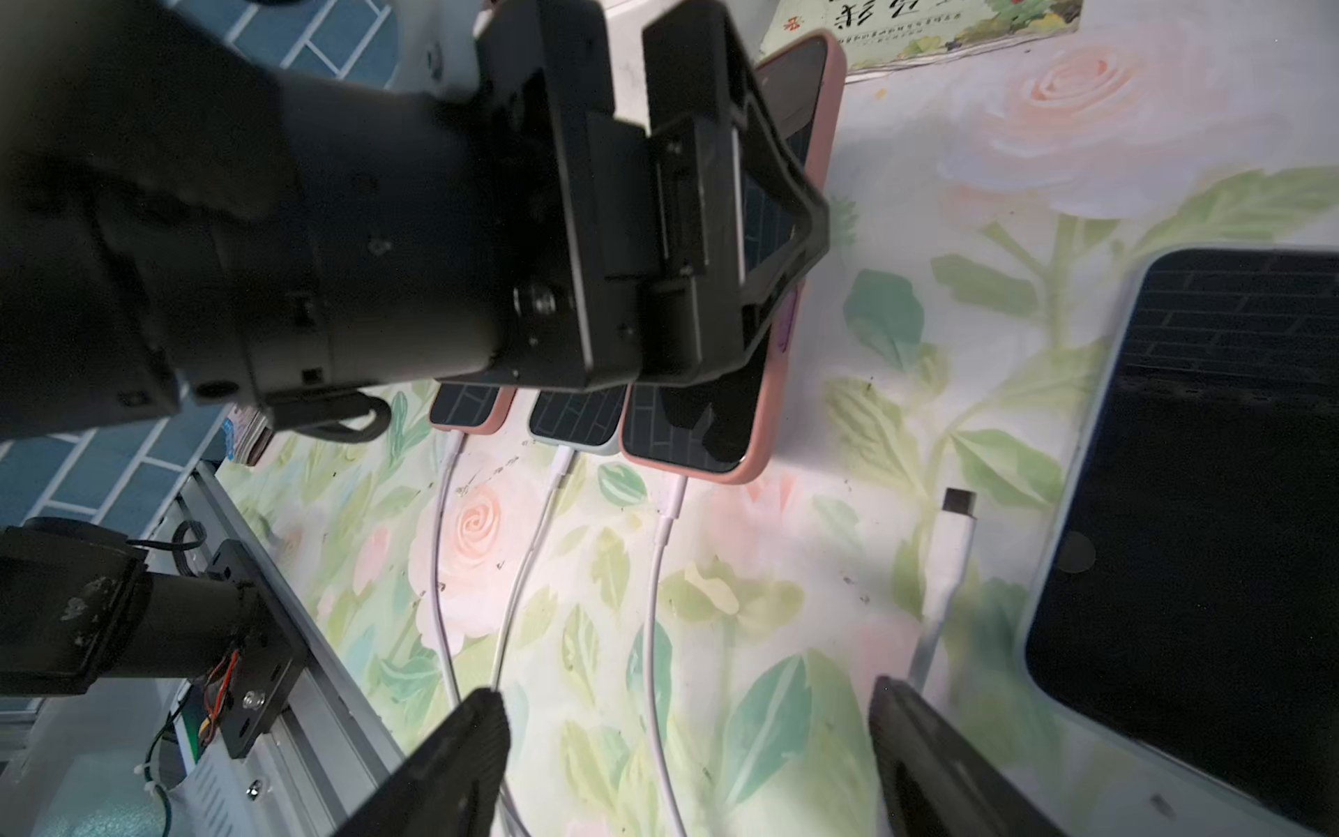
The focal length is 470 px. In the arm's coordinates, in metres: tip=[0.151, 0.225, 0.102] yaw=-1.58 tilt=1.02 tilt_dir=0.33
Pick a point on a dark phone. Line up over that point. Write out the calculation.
Dark phone: at (1194, 508)
Spot straight below the gripper: (803, 699)
Offset right in the picture ≈ 0.121 m
Offset up in the picture ≈ 0.047 m
Picture right, in the arm's axes = (cos(yaw), sin(yaw)) = (cos(-1.58), sin(-1.58)) = (-0.009, -1.000)
Picture up, in the arm's axes = (-sin(yaw), cos(yaw)) = (1.000, -0.009)
Move = offset right × picture right + offset up × picture up = 0.121 × (-0.009, -1.000) + 0.047 × (1.000, -0.009) = (0.046, -0.121) m
New position = tip + move = (0.151, 0.225) + (0.046, -0.121) = (0.197, 0.104) m
Length of the move = √(0.046² + (-0.121)²) = 0.129 m
Lined up already (within 0.02 m)? 0.129 ≥ 0.02, so no
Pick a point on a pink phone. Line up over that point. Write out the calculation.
Pink phone: at (724, 420)
Spot straight below the gripper: (803, 699)
Offset right in the picture ≈ -0.002 m
Offset up in the picture ≈ 0.078 m
Picture right, in the arm's axes = (cos(yaw), sin(yaw)) = (cos(-1.58), sin(-1.58)) = (-0.009, -1.000)
Picture up, in the arm's axes = (-sin(yaw), cos(yaw)) = (1.000, -0.009)
Move = offset right × picture right + offset up × picture up = -0.002 × (-0.009, -1.000) + 0.078 × (1.000, -0.009) = (0.078, 0.001) m
New position = tip + move = (0.151, 0.225) + (0.078, 0.001) = (0.229, 0.226) m
Length of the move = √(0.078² + 0.001²) = 0.078 m
Lined up already (within 0.02 m)? 0.078 ≥ 0.02, so no
